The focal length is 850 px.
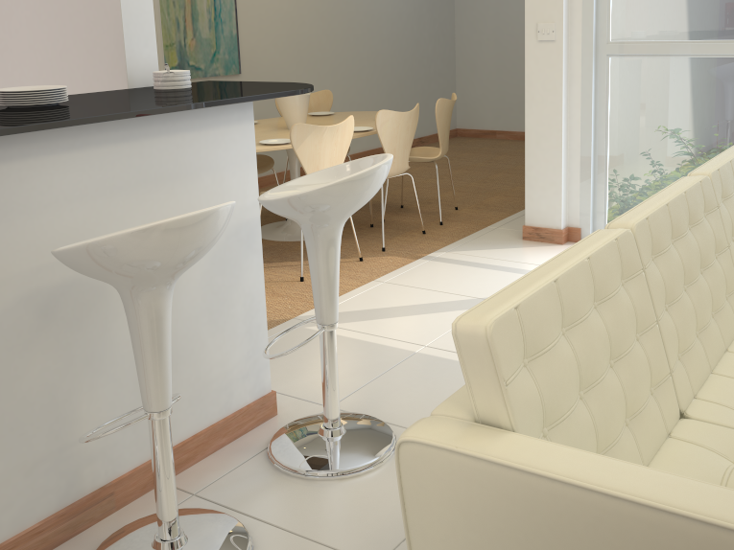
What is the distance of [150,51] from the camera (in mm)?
3317

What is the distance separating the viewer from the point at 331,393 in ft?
9.63

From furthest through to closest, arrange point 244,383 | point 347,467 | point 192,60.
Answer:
point 192,60
point 244,383
point 347,467

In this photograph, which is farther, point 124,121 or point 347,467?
point 347,467

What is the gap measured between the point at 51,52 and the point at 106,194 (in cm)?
130

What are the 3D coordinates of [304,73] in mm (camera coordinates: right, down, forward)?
(-589, -1898, 7887)

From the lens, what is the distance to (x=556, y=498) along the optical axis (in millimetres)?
1349

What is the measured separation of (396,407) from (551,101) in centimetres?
267

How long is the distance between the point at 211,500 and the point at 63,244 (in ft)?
3.02

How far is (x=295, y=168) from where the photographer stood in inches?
232

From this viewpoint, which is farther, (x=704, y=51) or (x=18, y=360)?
(x=704, y=51)

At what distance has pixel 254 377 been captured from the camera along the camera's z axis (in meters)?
3.16

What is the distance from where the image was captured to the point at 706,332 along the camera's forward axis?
7.89ft

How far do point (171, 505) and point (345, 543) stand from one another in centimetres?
50

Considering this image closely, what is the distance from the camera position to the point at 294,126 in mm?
4642

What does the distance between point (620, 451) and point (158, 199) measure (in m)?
1.57

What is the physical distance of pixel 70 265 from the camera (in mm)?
2061

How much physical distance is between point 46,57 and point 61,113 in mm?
1279

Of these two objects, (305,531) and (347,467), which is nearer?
(305,531)

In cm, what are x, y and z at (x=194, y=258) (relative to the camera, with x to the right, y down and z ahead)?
(-42, -4, 211)

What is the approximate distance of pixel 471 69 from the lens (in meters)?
10.0

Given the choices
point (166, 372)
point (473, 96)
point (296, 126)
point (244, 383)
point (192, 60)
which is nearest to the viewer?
point (166, 372)

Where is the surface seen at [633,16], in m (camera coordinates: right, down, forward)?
(1.59, -1.54, 4.89)
